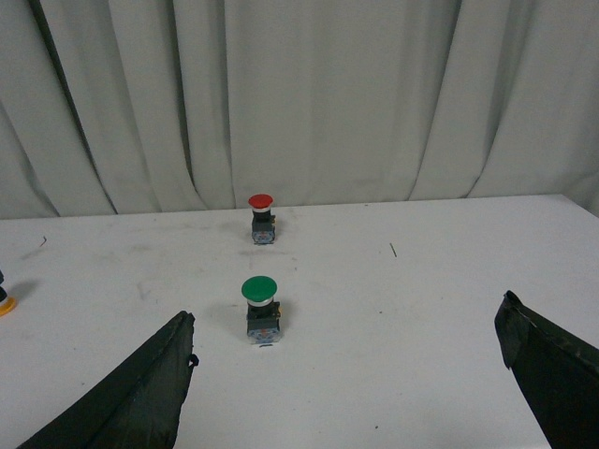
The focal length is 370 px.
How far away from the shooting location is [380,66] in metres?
0.559

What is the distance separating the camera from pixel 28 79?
55.9 cm

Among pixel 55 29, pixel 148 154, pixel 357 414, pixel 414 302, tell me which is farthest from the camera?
pixel 148 154

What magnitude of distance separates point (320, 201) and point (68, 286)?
434 millimetres

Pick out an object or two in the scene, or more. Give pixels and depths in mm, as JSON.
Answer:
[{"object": "yellow cap", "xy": [6, 305], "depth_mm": 493}]

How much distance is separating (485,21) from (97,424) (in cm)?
64.1

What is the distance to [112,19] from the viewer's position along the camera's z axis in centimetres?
49.5

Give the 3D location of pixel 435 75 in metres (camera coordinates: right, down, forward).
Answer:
(0.210, -0.238, 0.574)

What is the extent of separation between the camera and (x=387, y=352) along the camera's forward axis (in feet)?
1.362

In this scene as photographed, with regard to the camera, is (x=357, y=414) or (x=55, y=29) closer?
(x=357, y=414)

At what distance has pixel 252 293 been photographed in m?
0.398

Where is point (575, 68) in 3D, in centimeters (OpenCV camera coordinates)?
(42.7, -24.9, 57.3)

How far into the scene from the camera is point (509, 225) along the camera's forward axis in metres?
0.636

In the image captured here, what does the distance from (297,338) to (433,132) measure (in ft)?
1.354

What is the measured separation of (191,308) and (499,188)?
0.599 m

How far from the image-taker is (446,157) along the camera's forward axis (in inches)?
25.84

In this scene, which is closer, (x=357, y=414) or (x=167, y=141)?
(x=357, y=414)

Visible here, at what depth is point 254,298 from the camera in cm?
39.3
